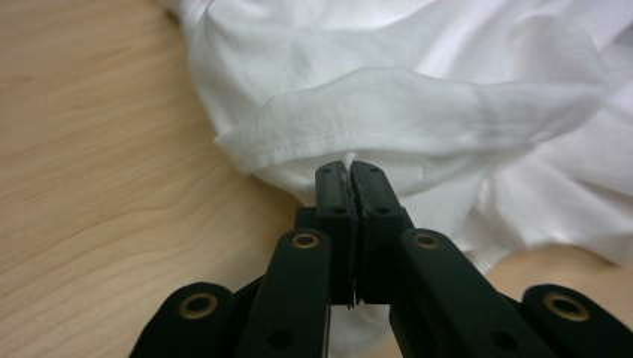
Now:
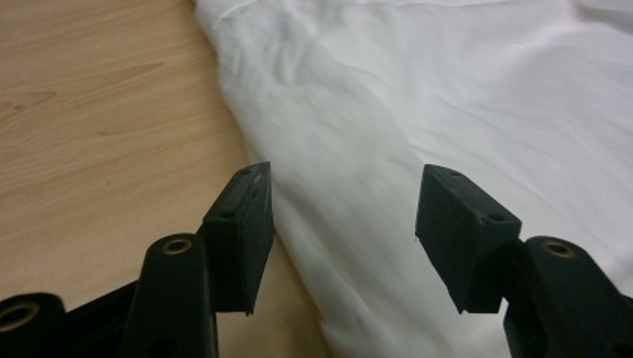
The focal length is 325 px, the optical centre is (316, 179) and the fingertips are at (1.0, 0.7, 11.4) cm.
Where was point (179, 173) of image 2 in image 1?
[150, 136]
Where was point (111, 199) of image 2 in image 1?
[88, 160]
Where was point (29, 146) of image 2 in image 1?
[8, 122]
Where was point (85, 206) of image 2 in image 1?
[65, 167]
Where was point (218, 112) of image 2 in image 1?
[181, 85]
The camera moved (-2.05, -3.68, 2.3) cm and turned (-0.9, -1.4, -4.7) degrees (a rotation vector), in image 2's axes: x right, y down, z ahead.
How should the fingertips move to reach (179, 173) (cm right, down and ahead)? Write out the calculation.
In image 1: (150, 136)
Lens distortion: small
With the camera's turn undone = (150, 136) rotated by (0.9, 1.4, 4.7) degrees = (164, 118)
Disparity in y = 118 - 173 = -55 px
Pixels from centre = 118 - 179 = -61 px
Depth = (focal length * move down - pixels from centre * move ahead) / disparity = (325 * (-3.68) - (-61) * 2.3) / (-55) = (-1196 - (-140.3)) / (-55) = -1055.7 / (-55) = 19.2 cm
Right of the camera = (x - centre x) * depth / focal length = (179 - 316) * 19.2 / 325 = -8.1 cm
Down from the camera = (y - centre y) * depth / focal length = (173 - 179) * 19.2 / 325 = -0.4 cm
From the fingertips = (right, down, depth) - fingertips = (-8.1, -0.4, 19.2) - (1.0, 0.7, 11.4) = (-9.1, -1.1, 7.8) cm
Between the fingers? no
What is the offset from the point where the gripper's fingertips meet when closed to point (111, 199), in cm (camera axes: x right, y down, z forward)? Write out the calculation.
In image 1: (88, 160)
Lens distortion: small
With the camera's turn undone = (88, 160) rotated by (0.9, 1.4, 4.7) degrees = (102, 137)
Disparity in y = 137 - 199 = -62 px
Pixels from centre = 137 - 179 = -42 px
Depth = (focal length * move down - pixels from centre * move ahead) / disparity = (325 * (-3.68) - (-42) * 2.3) / (-62) = (-1196 - (-96.6)) / (-62) = -1099.4 / (-62) = 17.7 cm
Right of the camera = (x - centre x) * depth / focal length = (111 - 316) * 17.7 / 325 = -11.2 cm
Down from the camera = (y - centre y) * depth / focal length = (199 - 179) * 17.7 / 325 = 1.1 cm
From the fingertips = (right, down, depth) - fingertips = (-11.2, 1.1, 17.7) - (1.0, 0.7, 11.4) = (-12.2, 0.4, 6.3) cm
Between the fingers? no
